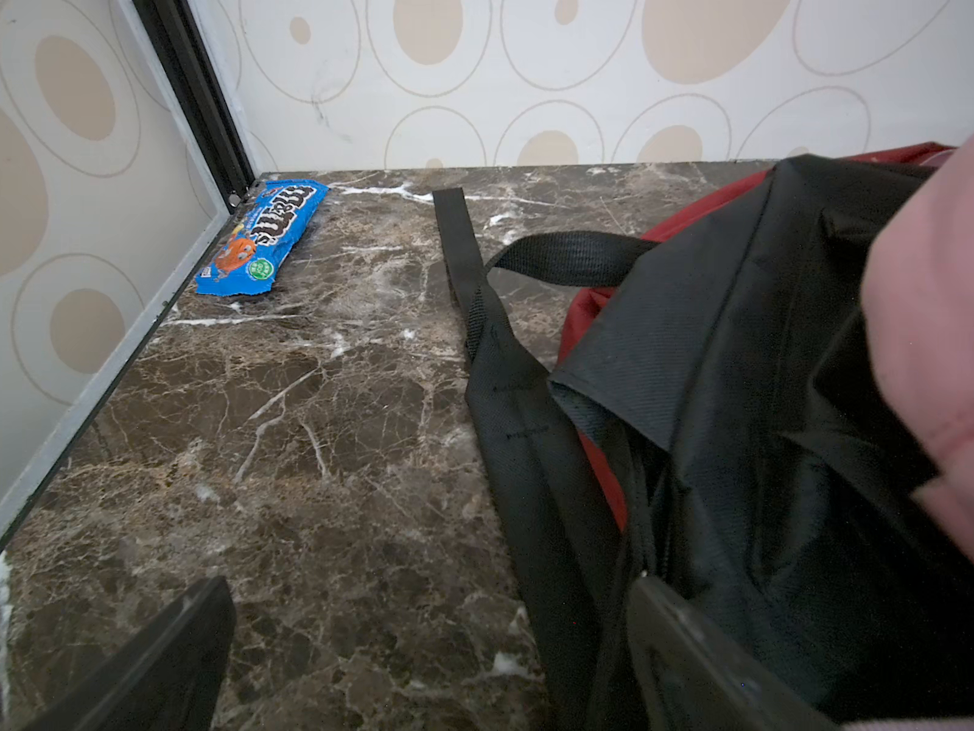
To center on the blue candy packet seen at (262, 237), the arm must translate left.
I need to move sideways to line up with the black bag seen at (769, 465), and the move is 11 centimeters right.
To face the blue candy packet seen at (262, 237) head-on, the arm should shift in its camera frame up.
Along the tool axis, the blue candy packet seen at (262, 237) sits beyond the tool tip by 24 centimeters.
